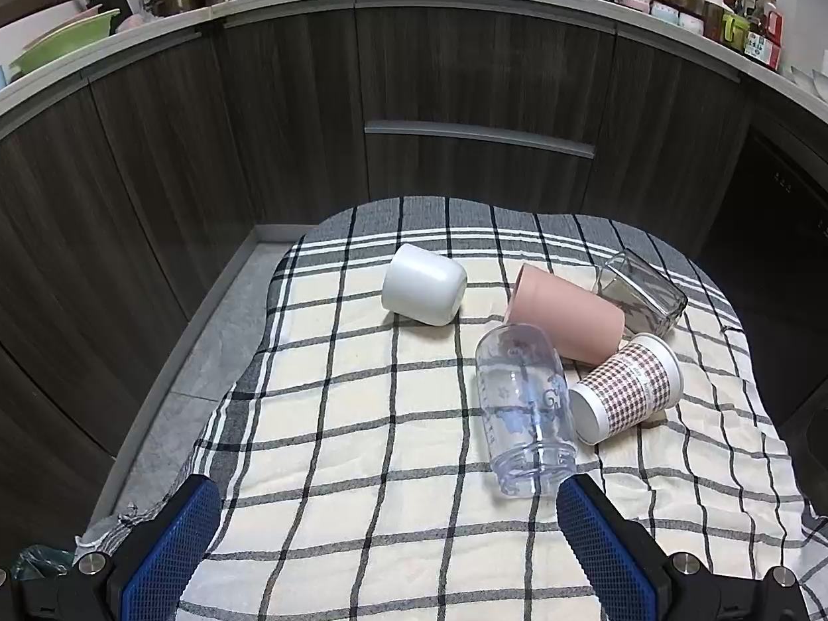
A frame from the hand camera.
(1) To end up at the houndstooth paper cup at (642, 380), should the cloth at (372, 610) be nudged left or right?
Solution: right
(2) Does the white cup at (424, 287) measure under 10 cm across? True or false?
Solution: True
(3) Horizontally in the photo, is the path from the houndstooth paper cup at (642, 380) to the white cup at (424, 287) to the right or to the left?
Solution: left
(4) With the cloth at (372, 610) as the goal, is the required motion of the pink cup at (586, 326) to the left or to the right in the image?
Solution: left
(5) In the image, is the cloth at (372, 610) up or down from the white cup at (424, 287)?
Solution: down
